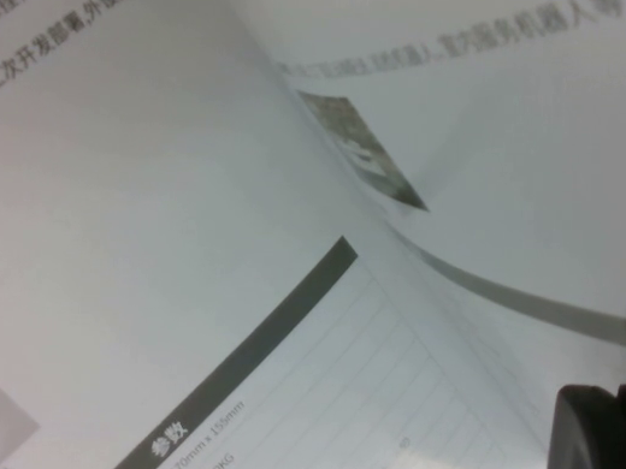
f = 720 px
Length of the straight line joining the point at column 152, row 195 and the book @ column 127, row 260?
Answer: Just about 16 mm.
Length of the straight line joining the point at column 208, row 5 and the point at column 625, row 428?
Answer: Just about 129 mm.
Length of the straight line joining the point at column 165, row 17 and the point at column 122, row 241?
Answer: Just about 51 mm.
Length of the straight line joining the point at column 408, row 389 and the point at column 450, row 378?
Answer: Just about 16 mm.
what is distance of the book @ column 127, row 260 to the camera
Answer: Somewhere near 164 mm.
